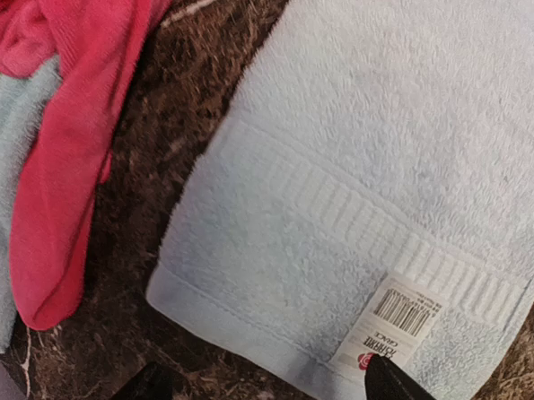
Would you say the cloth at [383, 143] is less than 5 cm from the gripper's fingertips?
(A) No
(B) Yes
A
